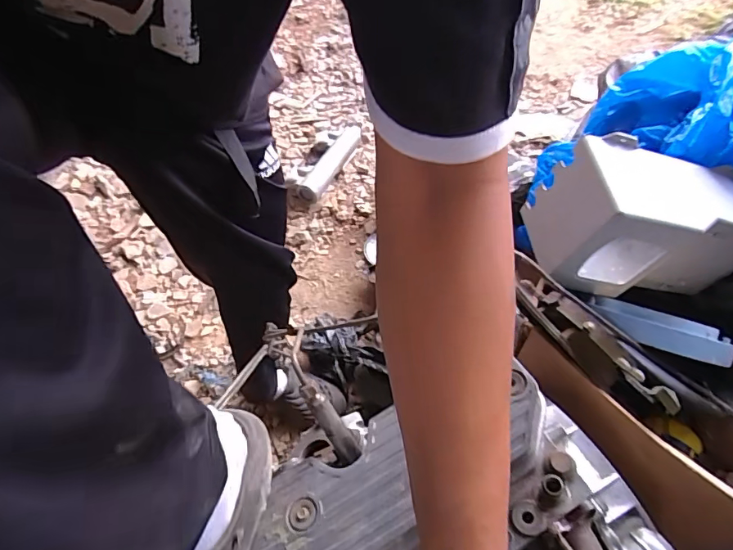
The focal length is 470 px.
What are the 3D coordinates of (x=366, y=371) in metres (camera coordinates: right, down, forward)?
(-0.001, 0.215, 1.035)

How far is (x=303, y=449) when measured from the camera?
65.4 centimetres

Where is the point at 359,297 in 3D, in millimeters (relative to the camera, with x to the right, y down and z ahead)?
(-19, 64, 1337)

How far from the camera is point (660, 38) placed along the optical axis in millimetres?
1945

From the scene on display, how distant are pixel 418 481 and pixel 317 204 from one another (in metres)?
1.320

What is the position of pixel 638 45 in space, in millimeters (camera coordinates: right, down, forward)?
(1145, -965, 1945)

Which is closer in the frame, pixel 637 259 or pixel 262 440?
pixel 262 440

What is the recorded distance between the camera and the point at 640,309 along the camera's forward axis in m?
0.791

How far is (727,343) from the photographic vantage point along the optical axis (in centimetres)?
77.0

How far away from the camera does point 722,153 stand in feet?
2.729

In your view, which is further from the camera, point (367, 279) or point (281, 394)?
point (367, 279)

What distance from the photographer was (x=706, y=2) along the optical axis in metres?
2.044

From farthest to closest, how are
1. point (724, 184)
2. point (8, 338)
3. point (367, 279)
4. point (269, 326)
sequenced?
point (367, 279) → point (724, 184) → point (269, 326) → point (8, 338)

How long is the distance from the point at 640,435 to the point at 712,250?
1.139ft

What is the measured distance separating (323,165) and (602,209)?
1.042 metres

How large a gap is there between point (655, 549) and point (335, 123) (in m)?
1.622

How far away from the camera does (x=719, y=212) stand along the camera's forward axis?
770mm

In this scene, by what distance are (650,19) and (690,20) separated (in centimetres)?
19.4

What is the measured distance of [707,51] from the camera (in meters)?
0.929

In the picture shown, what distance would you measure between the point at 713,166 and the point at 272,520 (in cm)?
93.7

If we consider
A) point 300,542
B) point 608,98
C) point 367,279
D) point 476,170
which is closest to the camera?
point 476,170

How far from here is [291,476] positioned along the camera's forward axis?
435 millimetres
